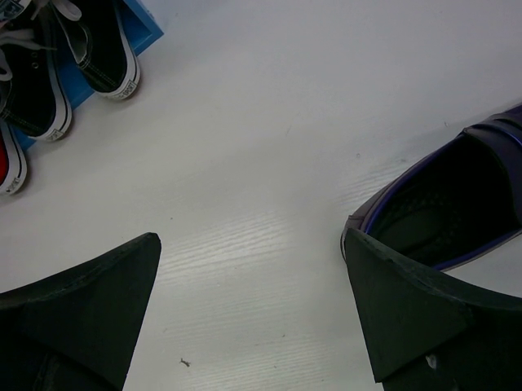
the dark purple loafer at (452, 208) distance along gripper axis: 9.3cm
the red shoe at (13, 164) L/R of the gripper: left
fingers to the red shoe at (13, 164) forward along the approach axis: 22.0cm
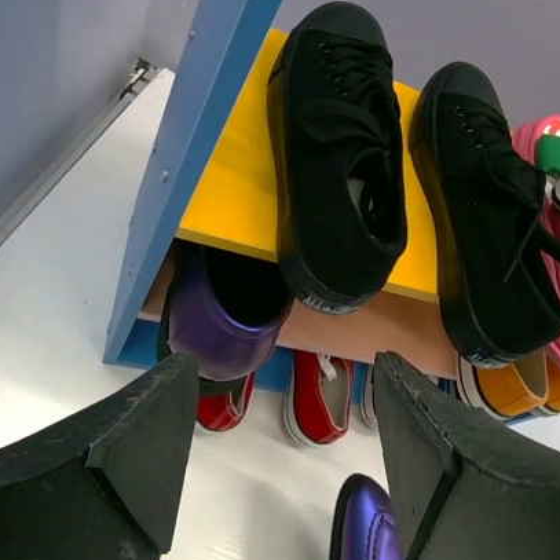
the purple loafer at (227, 300) distance along gripper axis: 13.8cm
the purple loafer at (227, 300) L/R of the gripper: left
fingers to the red shoe at (319, 395) forward along the approach axis: 18.2cm
